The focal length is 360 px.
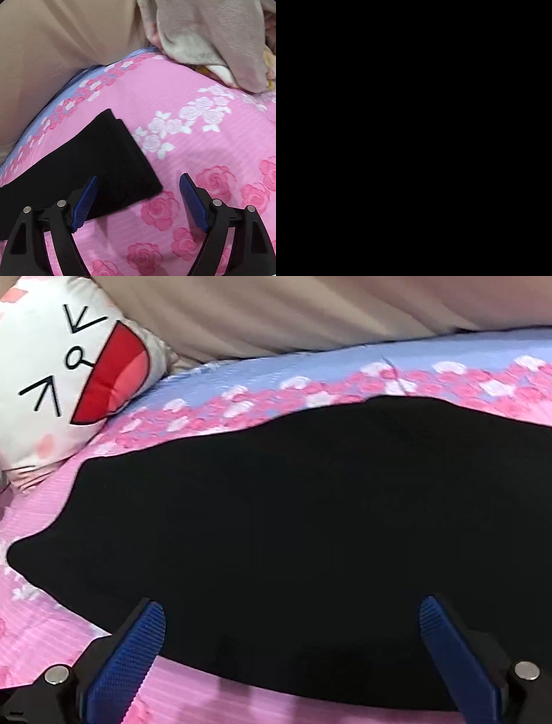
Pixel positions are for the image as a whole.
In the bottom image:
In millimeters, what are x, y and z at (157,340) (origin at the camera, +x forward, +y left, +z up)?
(569, 215, 285)

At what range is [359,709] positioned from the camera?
0.454ft

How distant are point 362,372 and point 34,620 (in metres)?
0.438

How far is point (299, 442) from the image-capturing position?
0.921 ft

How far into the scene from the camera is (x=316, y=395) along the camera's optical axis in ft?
1.290

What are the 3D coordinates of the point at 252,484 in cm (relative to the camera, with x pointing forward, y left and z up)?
(27.0, 1.8, 1.2)

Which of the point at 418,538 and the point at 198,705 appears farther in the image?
the point at 418,538

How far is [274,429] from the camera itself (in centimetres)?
30.2

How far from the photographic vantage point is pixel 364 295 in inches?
15.44

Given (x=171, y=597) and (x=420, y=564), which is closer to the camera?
(x=420, y=564)

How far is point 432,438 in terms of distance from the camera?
23.9 centimetres

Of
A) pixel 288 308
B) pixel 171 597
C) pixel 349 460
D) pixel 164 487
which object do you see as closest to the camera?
pixel 171 597

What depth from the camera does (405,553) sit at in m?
0.185

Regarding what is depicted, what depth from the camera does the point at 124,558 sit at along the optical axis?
0.848ft

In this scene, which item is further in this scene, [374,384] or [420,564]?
[374,384]

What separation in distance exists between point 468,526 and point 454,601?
1.93 inches

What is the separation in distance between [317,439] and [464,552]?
0.145m

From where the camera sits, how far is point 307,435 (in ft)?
0.923

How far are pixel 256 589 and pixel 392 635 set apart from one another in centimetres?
8.2

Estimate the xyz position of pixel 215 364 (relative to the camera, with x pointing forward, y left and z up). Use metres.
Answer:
(0.582, 0.107, 0.235)

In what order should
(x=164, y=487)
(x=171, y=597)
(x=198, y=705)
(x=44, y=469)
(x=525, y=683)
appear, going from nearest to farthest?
1. (x=525, y=683)
2. (x=198, y=705)
3. (x=171, y=597)
4. (x=164, y=487)
5. (x=44, y=469)

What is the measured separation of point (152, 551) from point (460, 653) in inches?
8.83

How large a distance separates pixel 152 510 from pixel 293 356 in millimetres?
345
